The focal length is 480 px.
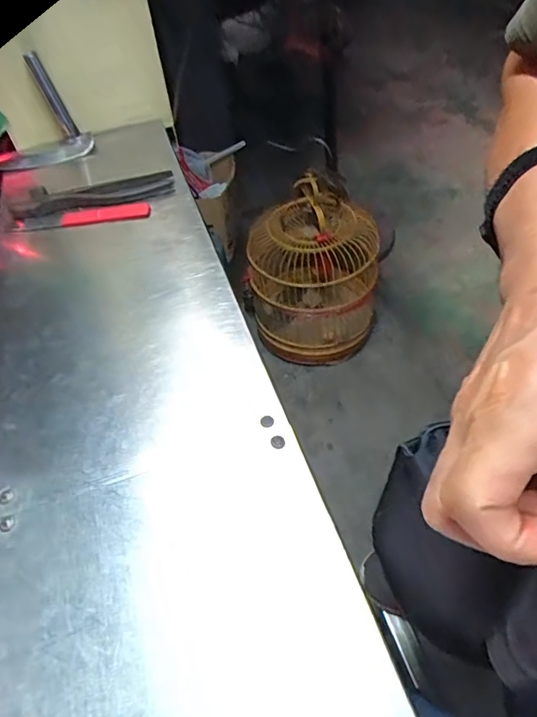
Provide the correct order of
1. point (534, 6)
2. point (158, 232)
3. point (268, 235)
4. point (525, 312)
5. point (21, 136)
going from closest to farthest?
point (525, 312), point (534, 6), point (158, 232), point (21, 136), point (268, 235)

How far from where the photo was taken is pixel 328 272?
1297 mm

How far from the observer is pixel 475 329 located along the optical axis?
1.612m

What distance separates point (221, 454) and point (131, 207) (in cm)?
36.3

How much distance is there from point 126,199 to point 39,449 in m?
0.345

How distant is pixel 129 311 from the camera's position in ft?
1.490

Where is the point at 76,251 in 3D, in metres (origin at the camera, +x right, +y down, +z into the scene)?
(-0.215, -0.119, 0.537)

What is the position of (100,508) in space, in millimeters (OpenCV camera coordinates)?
(-113, 101, 323)

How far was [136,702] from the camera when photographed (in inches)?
9.93

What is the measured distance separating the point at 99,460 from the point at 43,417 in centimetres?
6.7

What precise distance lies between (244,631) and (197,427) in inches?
5.54

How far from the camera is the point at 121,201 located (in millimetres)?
584

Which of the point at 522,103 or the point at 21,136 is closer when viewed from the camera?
the point at 522,103

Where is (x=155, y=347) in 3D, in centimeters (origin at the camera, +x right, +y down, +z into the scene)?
(-9.8, -0.9, 41.9)

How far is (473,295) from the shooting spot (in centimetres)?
165.0

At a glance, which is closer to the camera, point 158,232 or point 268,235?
point 158,232

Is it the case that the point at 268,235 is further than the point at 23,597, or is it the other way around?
the point at 268,235

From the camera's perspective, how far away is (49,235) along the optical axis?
1.850ft

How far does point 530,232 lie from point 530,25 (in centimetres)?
13.5

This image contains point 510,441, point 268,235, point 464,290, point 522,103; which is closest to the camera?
point 510,441

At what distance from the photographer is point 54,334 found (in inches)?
17.52

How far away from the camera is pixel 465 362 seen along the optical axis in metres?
1.344

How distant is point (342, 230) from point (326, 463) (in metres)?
0.556
